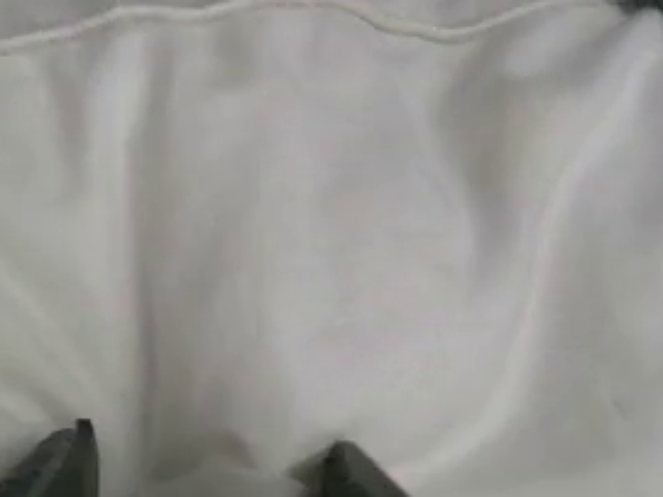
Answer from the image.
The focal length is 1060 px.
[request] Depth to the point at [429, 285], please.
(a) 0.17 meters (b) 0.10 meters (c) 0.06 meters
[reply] (a)
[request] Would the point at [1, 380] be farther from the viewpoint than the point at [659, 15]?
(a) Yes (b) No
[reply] (b)
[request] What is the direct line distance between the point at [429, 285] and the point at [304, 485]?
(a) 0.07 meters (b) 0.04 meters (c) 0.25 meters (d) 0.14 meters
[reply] (b)
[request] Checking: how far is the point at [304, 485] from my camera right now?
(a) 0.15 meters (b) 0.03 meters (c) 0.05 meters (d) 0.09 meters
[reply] (a)
